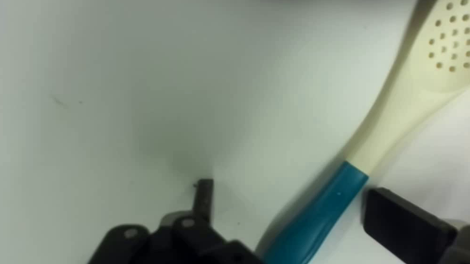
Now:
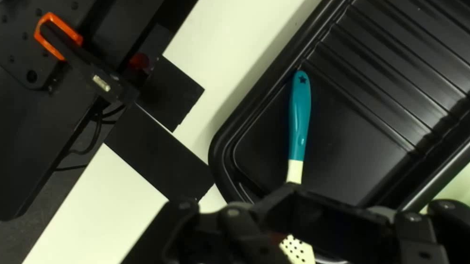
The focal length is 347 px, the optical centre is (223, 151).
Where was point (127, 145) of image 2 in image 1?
out of view
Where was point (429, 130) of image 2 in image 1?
out of view
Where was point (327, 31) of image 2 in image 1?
out of view
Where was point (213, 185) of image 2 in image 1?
out of view
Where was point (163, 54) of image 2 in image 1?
out of view
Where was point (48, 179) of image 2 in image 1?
out of view
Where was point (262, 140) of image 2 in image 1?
out of view
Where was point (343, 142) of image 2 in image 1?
out of view
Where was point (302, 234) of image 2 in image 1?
on the gripper
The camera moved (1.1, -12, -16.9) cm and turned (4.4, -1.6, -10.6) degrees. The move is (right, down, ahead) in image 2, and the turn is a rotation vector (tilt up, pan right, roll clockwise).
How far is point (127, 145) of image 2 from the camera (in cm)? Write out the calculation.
Same point in image 1: out of view, so can't triangulate
Estimated depth ≈ 32.7 cm
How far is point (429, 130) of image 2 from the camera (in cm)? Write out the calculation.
Same point in image 1: out of view, so can't triangulate
Estimated depth ≈ 27.1 cm
